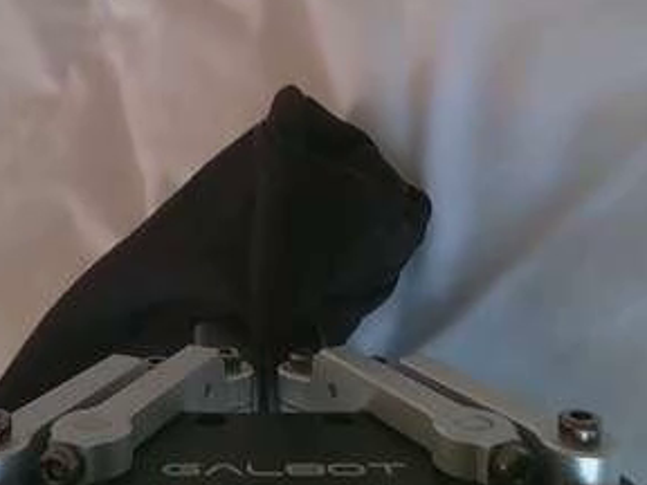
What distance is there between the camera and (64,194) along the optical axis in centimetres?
39.2

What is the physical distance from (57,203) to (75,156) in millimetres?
25

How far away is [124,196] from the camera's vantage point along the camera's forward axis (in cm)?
36.6

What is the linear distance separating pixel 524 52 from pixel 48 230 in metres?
0.222

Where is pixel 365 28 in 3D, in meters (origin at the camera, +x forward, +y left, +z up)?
(0.310, -0.015, 0.076)

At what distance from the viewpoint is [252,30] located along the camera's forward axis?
1.121 ft

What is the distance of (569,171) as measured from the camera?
0.258 meters

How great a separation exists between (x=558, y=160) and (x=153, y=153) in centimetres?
17.2

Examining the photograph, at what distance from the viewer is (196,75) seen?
35.7 cm

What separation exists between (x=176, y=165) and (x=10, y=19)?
0.194 m

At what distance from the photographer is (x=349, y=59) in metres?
0.311

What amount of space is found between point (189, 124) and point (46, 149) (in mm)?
104

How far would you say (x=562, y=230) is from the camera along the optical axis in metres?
0.254

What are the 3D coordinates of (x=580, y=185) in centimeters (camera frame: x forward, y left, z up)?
(25.5, -7.1, 1.6)

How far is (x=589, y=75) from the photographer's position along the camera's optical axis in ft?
0.858

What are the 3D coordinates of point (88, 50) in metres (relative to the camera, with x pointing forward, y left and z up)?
(0.430, 0.119, 0.097)

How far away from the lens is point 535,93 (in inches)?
10.61
